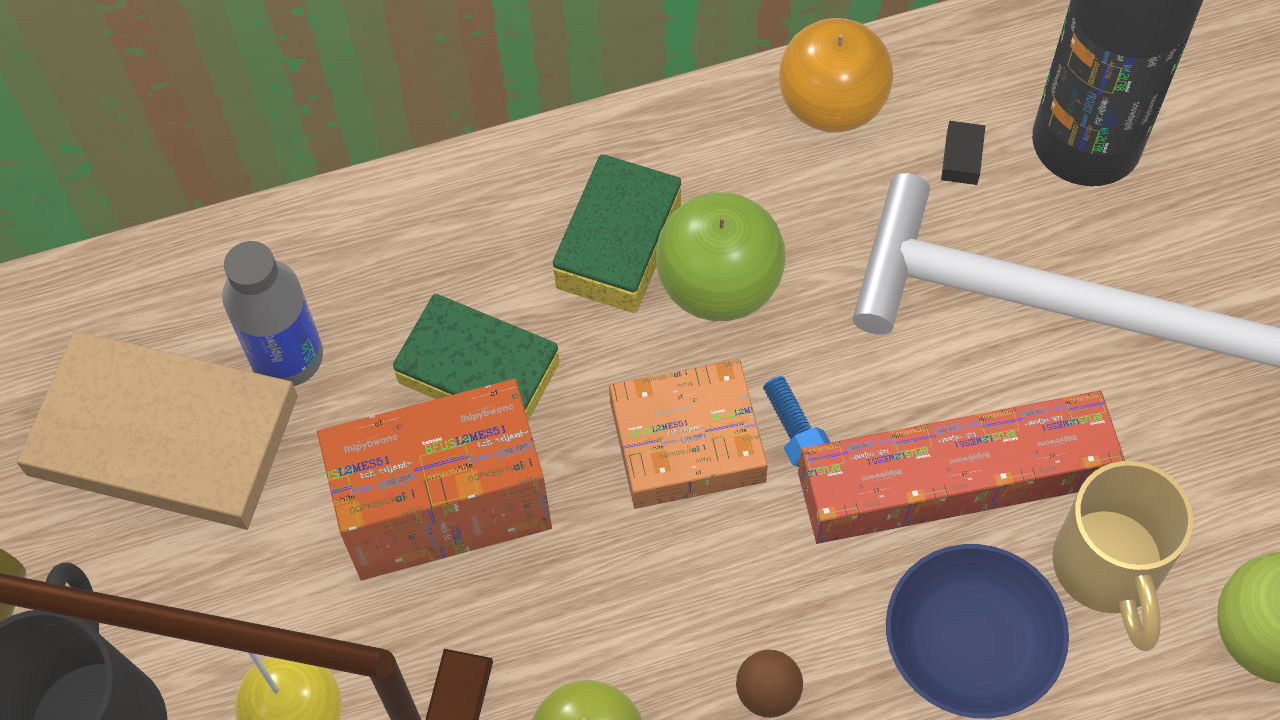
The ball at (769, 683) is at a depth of 1.13 metres.
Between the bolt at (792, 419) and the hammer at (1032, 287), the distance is 0.18 metres.
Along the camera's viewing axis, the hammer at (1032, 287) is 1.26 metres out.
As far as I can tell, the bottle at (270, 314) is 1.18 metres from the camera.
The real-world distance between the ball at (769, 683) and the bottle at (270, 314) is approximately 0.37 metres.
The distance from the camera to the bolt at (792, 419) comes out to 1.22 metres.
